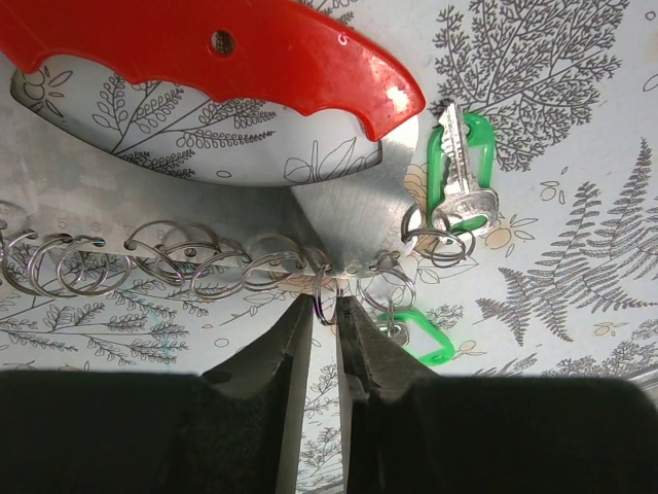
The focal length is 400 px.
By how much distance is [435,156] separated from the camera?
0.435 ft

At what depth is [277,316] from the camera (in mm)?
171

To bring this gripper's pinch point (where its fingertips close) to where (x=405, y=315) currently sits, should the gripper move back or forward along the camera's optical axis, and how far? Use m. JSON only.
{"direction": "forward", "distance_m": 0.027}

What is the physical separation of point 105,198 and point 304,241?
0.07 metres

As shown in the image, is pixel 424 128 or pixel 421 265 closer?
pixel 424 128

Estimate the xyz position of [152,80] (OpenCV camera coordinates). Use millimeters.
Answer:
(-49, -47, 109)

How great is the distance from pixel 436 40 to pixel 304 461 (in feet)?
0.80

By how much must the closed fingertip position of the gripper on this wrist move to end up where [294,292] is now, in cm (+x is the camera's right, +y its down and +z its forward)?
(-1.1, -0.2, 1.4)

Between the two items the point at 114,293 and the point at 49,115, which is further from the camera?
the point at 114,293

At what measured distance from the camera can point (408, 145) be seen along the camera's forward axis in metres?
0.13

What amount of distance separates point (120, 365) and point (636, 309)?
0.25 meters

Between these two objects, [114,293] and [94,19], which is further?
[114,293]

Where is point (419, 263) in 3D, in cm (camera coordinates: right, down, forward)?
(3.6, 0.5, 16.3)

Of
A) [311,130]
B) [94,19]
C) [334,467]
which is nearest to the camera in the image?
[94,19]

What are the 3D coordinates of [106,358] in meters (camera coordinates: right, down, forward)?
(-0.099, 0.047, 0.175)

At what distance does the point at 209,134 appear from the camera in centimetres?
12.0

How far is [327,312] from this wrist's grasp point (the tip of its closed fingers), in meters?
0.03

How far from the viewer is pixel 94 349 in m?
0.17

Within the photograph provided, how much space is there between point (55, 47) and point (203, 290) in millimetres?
90

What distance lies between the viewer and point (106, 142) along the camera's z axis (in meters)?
0.12

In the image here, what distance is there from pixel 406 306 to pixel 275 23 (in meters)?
0.12

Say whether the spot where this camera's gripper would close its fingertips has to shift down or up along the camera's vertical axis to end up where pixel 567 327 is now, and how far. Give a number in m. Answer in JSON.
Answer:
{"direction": "down", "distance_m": 0.020}

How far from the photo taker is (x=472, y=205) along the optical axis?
142 millimetres

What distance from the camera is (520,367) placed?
0.22 m

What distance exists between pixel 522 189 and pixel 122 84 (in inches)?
5.33

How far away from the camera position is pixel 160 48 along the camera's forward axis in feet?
0.33

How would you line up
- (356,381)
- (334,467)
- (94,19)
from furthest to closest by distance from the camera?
(334,467), (94,19), (356,381)
